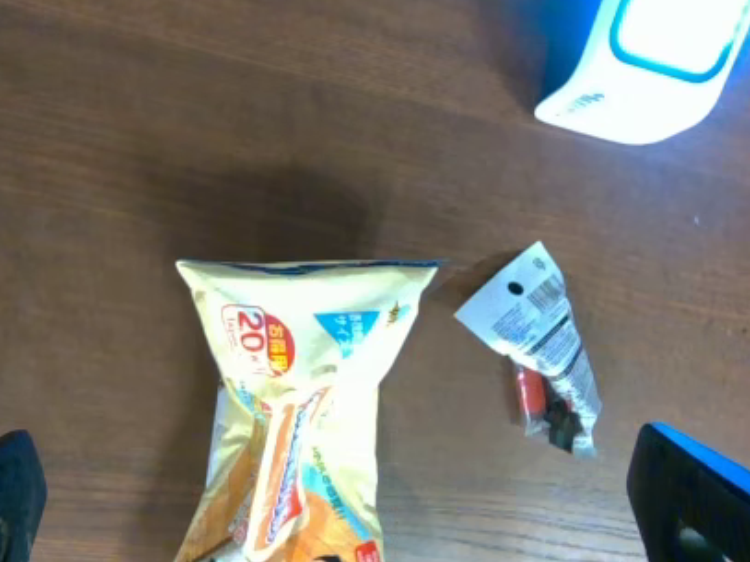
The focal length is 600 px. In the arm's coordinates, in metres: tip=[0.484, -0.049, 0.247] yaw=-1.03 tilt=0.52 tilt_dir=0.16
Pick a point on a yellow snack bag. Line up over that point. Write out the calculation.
Yellow snack bag: pixel (308, 321)
Going straight down, the gripper lands at: (255, 332)
Offset right in the picture ≈ 0.025 m
Offset up in the picture ≈ 0.005 m
Picture right, in the arm's axes = (cos(yaw), sin(yaw)) = (cos(-1.03), sin(-1.03)) = (0.515, -0.857)
Picture up, in the arm's axes = (-sin(yaw), cos(yaw)) = (0.857, 0.515)
Move = offset right · picture right + offset up · picture up = 0.025 · (0.515, -0.857) + 0.005 · (0.857, 0.515) = (0.017, -0.019) m
Goal = tip + move = (0.484, -0.049) + (0.017, -0.019) = (0.501, -0.068) m
Length of the move = √(0.017² + (-0.019)²) = 0.025 m
Lined up before the move (within 0.02 m)? 0.025 ≥ 0.02, so no
